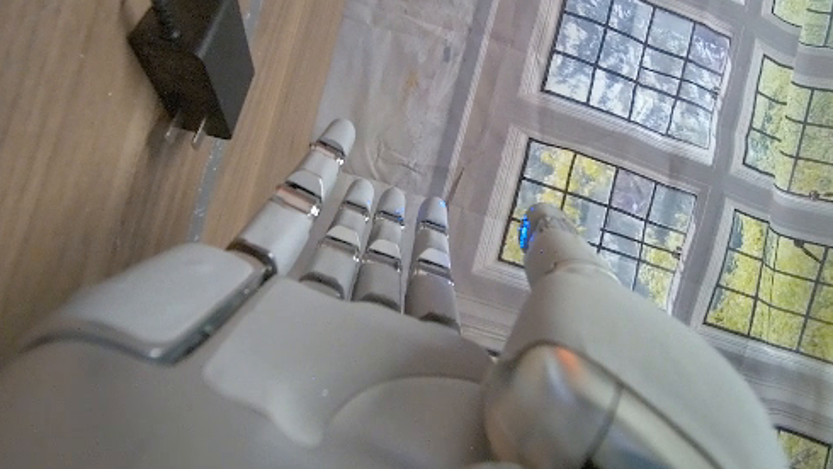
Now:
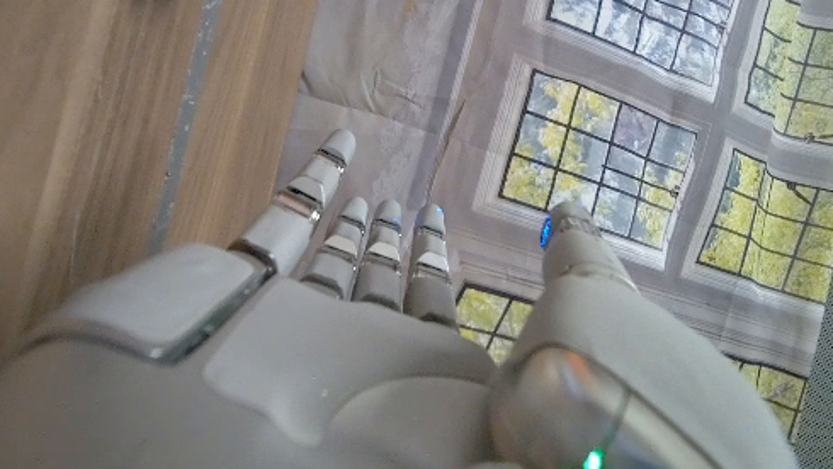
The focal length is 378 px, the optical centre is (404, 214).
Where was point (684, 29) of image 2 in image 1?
[677, 96]
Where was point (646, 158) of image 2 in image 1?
[646, 221]
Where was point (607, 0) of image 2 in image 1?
[600, 72]
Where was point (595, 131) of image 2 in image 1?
[593, 195]
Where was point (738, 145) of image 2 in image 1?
[739, 206]
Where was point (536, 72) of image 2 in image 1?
[532, 140]
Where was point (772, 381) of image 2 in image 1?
[793, 447]
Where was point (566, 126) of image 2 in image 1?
[563, 191]
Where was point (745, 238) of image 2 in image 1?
[752, 299]
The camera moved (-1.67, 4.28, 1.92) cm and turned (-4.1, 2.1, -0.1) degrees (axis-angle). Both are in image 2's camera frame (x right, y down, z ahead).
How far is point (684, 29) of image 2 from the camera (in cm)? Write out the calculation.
Same point in image 1: (677, 96)
Lens distortion: small, but non-square pixels can throw off triangulation
Estimated depth ≈ 53.9 cm
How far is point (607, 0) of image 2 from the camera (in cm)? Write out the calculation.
Same point in image 1: (600, 72)
Lens distortion: small, but non-square pixels can throw off triangulation
Estimated depth ≈ 51.8 cm
